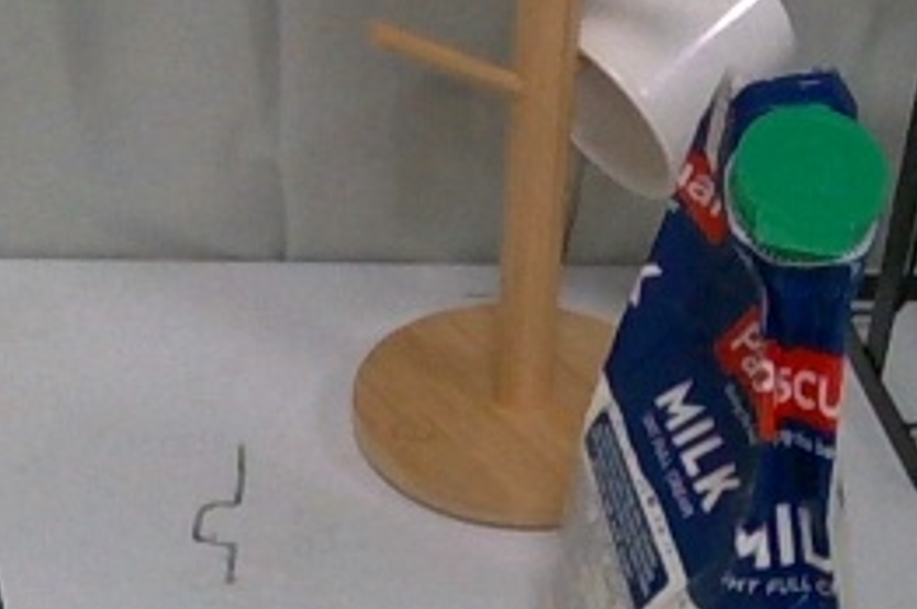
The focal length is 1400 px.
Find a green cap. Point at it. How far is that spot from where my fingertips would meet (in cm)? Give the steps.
Where the fingertips would meet: pixel (539, 557), depth ≈ 10.2 cm
Green cap: pixel (810, 173), depth ≈ 27.9 cm
Ahead = object depth - fingertip depth = 27.9 - 10.2 = 17.7 cm
Right of the fingertips ≈ 7.0 cm
Down from the fingertips ≈ -3.9 cm
Total distance = √(ahead² + right² + down²) = √(17.7² + 7.0² + (-3.9)²) = 19.4 cm
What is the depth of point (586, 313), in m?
0.575
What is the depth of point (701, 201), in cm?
32.8
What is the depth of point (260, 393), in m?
0.546
